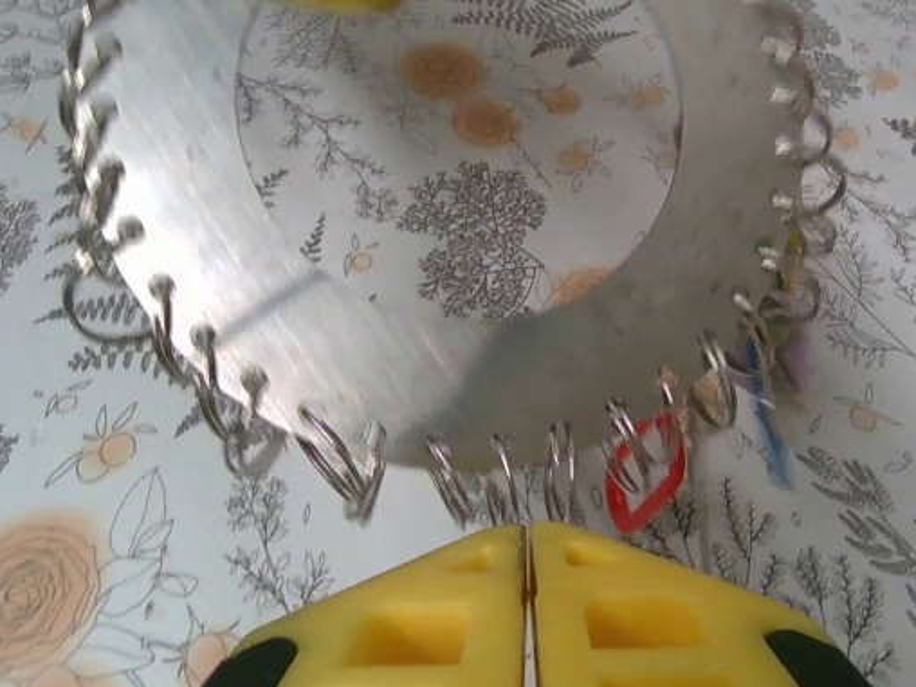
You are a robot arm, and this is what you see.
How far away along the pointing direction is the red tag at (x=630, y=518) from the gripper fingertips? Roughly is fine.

10 cm

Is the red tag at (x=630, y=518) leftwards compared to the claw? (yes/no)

No

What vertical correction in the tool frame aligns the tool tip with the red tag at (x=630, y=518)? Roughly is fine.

Down 8 cm

